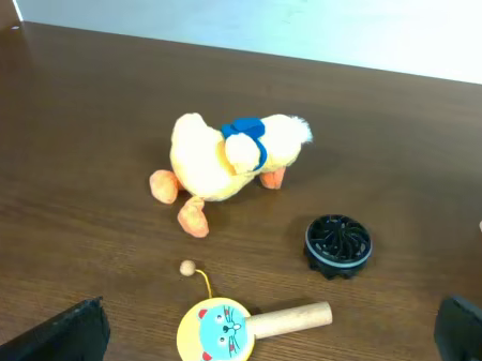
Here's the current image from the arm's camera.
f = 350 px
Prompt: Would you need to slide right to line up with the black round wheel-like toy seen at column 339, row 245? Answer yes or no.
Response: Yes

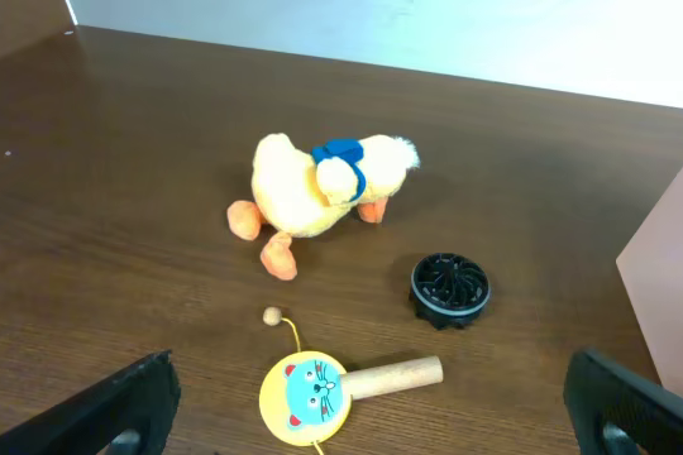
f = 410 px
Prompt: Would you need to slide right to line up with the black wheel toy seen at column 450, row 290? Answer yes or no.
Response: Yes

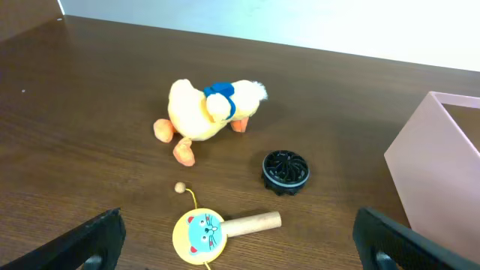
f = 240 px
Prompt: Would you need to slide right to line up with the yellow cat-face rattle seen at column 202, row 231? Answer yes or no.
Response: No

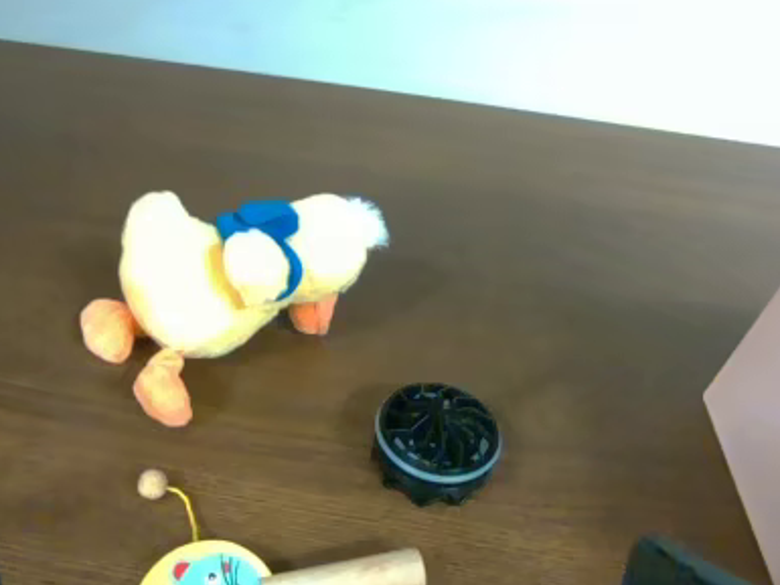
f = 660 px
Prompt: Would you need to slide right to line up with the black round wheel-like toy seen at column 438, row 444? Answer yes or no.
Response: Yes

